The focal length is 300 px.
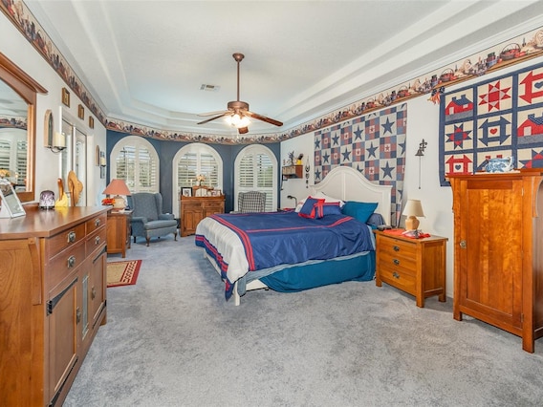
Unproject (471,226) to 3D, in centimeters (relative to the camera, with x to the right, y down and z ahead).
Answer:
(177, 21, 257)

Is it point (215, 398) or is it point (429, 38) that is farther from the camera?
point (429, 38)

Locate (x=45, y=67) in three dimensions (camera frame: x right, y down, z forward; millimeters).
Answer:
(-2175, -1312, 2967)

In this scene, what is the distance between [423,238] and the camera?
3.16 metres

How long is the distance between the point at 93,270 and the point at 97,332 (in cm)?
56

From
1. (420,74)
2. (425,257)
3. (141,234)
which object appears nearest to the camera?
(425,257)

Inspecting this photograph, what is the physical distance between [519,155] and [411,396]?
233 cm

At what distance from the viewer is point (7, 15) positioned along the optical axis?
222 centimetres

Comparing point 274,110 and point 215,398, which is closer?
point 215,398

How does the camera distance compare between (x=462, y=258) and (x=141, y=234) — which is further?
(x=141, y=234)

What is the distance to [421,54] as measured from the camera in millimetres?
3250

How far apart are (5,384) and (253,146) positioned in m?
6.86

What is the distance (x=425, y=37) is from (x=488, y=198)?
1.88 m

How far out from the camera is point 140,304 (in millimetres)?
3104

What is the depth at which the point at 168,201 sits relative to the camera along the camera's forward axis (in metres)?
7.50

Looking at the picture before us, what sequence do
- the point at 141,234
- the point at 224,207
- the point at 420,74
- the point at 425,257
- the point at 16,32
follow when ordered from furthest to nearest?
the point at 224,207
the point at 141,234
the point at 420,74
the point at 425,257
the point at 16,32

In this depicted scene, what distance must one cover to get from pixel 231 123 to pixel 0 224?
2952 millimetres

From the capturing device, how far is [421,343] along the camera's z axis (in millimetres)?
2289

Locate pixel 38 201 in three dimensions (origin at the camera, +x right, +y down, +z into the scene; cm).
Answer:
(-211, -2, 279)

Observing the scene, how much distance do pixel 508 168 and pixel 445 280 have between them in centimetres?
141

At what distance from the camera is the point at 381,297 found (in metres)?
3.27

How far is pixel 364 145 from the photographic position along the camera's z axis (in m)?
4.51

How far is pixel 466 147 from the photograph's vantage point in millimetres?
3078
